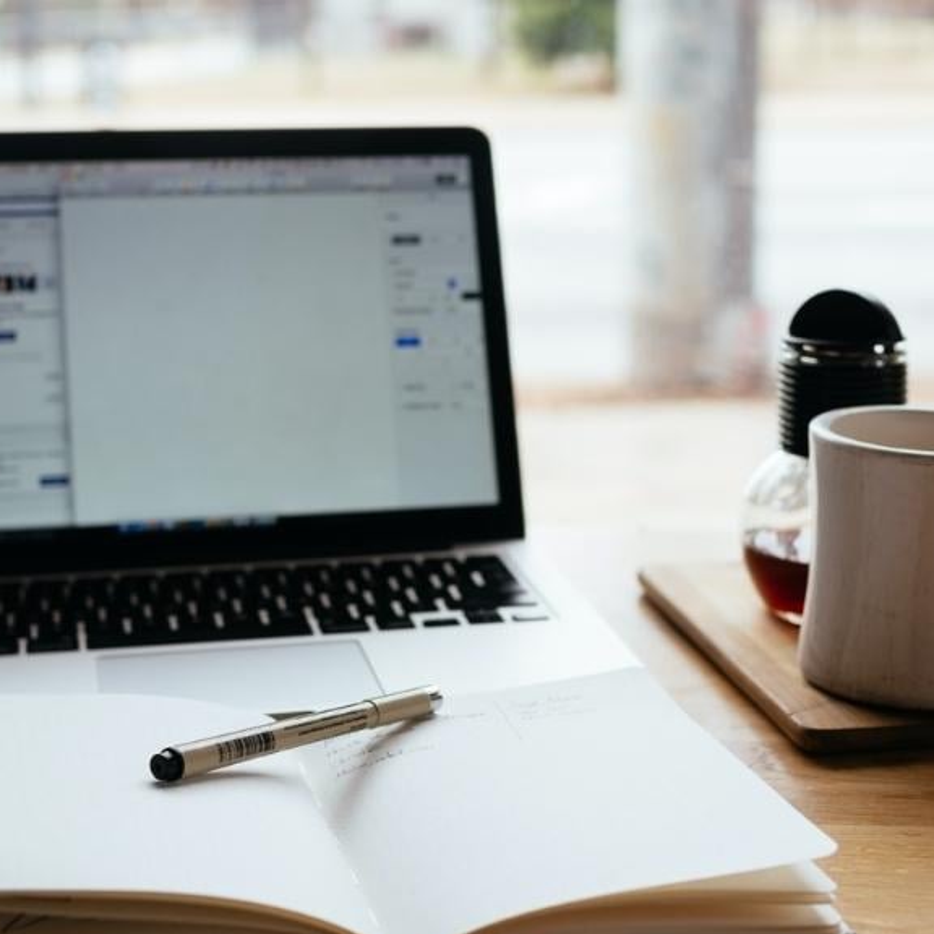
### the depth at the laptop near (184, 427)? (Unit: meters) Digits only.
1.138

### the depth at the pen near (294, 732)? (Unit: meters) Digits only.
0.888

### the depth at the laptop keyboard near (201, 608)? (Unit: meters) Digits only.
1.073

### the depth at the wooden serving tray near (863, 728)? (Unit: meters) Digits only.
0.955

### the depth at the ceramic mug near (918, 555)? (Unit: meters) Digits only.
0.945

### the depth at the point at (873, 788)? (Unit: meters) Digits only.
0.935

